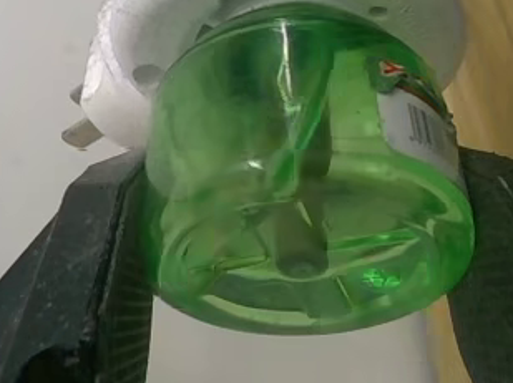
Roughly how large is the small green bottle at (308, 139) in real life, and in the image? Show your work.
Real size ≈ 4.5 cm
Endpoints: (308, 4), (308, 332)
Size in the image = 332 - 4 = 328 px
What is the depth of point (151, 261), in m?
0.080
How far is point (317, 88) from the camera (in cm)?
7.7
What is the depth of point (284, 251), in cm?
7.8
